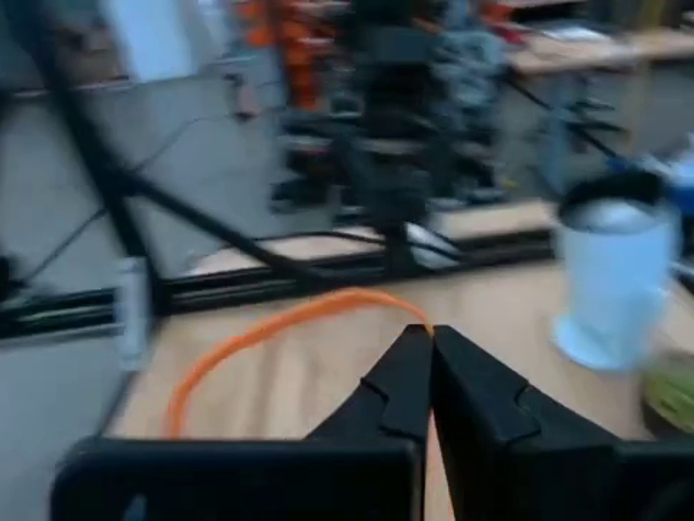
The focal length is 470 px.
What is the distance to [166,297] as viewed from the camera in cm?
70.6

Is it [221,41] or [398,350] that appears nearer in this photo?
[398,350]

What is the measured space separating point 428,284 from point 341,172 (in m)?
0.335

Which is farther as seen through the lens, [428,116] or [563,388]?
[563,388]

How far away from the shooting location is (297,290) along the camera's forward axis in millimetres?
695

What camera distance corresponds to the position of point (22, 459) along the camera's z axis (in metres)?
1.579

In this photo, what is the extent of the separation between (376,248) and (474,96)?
155.3cm

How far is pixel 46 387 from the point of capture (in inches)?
73.51

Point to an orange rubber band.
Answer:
(269,330)

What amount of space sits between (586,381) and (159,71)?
19.066 ft

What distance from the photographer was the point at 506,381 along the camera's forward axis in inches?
2.89

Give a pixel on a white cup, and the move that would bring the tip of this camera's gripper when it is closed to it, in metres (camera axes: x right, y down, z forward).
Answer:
[618,280], offset (0.238, -0.001, 0.315)

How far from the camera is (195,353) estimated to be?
0.632 m

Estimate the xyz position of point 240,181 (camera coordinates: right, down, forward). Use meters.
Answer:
(-0.703, -0.527, 3.192)

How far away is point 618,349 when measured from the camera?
0.482m

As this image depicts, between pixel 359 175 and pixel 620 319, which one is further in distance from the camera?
pixel 620 319

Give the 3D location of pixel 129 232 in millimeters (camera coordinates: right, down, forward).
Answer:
(-286, -37, 639)

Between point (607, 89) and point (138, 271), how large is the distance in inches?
152.68

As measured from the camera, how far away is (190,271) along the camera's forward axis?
0.779 metres
